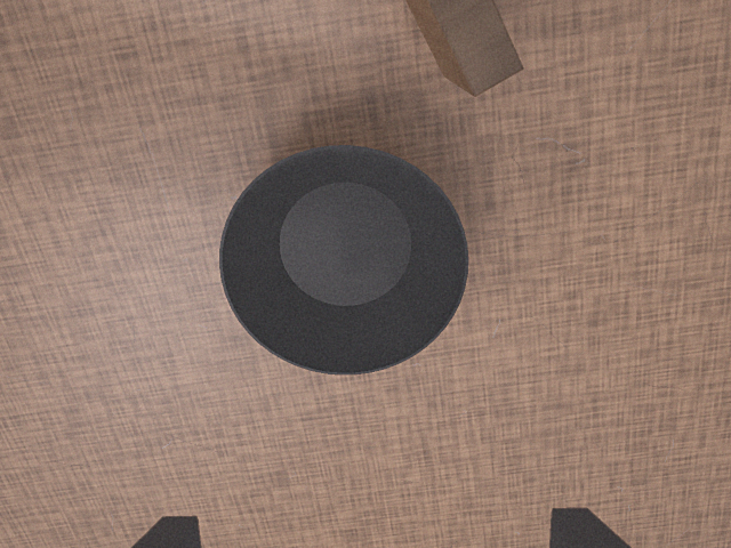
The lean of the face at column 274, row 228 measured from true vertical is 44°.
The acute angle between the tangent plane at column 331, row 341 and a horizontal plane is 52°.
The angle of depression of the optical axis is 66°.
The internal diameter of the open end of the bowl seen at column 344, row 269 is 112 mm.
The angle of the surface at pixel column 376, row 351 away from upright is 34°.
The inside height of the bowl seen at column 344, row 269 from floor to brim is 30 mm.
